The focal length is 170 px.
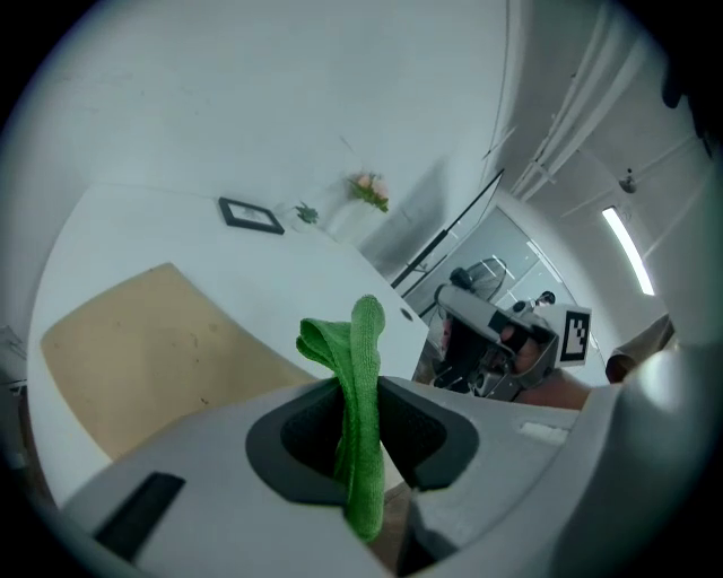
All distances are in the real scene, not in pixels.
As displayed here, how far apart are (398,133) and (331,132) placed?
0.308 meters

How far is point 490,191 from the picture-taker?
2130 millimetres

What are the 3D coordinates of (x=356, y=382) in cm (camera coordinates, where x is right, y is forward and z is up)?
(-0.3, 9.2, -5.5)

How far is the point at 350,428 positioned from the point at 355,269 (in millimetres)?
569

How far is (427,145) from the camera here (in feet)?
2.182

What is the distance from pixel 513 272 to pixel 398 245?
234.5 cm

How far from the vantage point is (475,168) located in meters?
1.285

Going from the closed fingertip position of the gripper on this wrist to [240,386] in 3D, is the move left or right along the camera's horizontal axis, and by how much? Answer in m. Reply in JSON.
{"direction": "left", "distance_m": 0.110}

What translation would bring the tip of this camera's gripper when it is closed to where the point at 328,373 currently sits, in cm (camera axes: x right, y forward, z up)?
(-5.8, 12.7, -7.3)

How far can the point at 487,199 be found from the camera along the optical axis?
218.8cm

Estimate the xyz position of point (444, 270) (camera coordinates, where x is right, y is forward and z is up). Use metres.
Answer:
(1.474, 2.848, 0.331)

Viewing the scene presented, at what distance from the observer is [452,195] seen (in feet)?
4.784

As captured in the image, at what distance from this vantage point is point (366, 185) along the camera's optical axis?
56.9 centimetres

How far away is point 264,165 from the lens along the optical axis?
350 mm

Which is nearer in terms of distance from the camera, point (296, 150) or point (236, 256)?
point (236, 256)

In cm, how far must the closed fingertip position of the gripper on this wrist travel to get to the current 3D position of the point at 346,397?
2.9

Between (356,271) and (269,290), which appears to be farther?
(356,271)

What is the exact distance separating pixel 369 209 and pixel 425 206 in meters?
0.853

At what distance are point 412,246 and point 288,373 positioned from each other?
2.008 meters

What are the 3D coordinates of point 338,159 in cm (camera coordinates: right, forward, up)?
(-7.7, 48.1, 42.8)

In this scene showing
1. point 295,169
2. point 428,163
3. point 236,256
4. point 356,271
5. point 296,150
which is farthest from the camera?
point 428,163

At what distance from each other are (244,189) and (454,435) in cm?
56.4

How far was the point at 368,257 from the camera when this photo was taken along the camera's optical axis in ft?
4.364

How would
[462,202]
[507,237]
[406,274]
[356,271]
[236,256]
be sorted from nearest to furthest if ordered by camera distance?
[236,256] → [356,271] → [406,274] → [462,202] → [507,237]

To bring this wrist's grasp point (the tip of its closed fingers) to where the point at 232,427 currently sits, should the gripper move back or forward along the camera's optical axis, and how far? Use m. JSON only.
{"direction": "back", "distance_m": 0.069}

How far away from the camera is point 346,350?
10.1 cm
